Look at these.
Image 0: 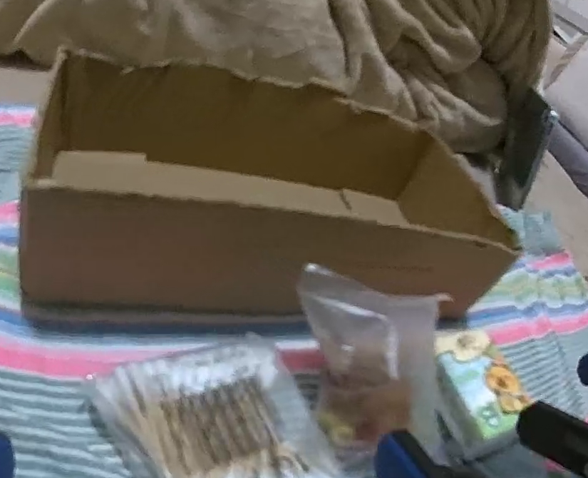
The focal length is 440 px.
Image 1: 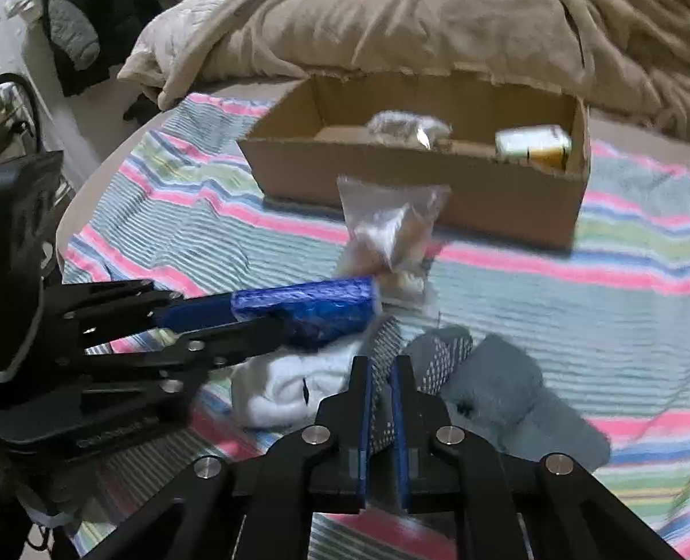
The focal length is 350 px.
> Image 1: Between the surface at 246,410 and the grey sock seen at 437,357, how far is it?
10.3 centimeters
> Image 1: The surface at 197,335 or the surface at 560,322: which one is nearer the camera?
It's the surface at 197,335.
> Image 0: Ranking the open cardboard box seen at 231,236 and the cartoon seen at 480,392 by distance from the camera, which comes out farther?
The cartoon is deeper.
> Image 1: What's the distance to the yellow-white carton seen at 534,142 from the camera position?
17.2 centimeters or so.
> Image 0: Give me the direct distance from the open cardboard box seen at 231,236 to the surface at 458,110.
approx 49.8 centimeters
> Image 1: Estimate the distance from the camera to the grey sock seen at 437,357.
It's roughly 15.9 centimeters from the lens.
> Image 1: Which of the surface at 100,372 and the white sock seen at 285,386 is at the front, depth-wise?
Looks like the surface at 100,372.
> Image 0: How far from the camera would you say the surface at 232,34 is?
40.0 centimeters.
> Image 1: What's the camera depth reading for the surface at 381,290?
Depth: 19.8 centimeters.
